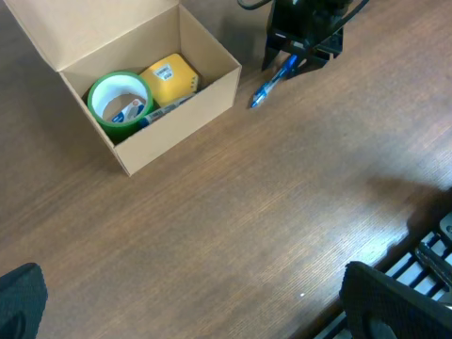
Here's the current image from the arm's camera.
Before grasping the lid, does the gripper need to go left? Yes.
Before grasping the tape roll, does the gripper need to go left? Yes.
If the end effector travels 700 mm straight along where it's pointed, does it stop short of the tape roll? No.
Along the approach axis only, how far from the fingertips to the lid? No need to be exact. 359 mm.
